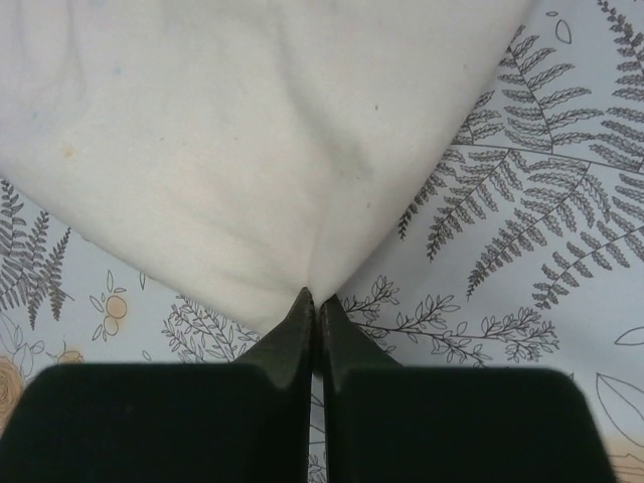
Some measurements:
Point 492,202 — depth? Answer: 13.4 cm
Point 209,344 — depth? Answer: 17.2 cm
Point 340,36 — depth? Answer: 13.8 cm
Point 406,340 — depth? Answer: 14.4 cm
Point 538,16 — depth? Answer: 12.9 cm
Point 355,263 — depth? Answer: 13.9 cm
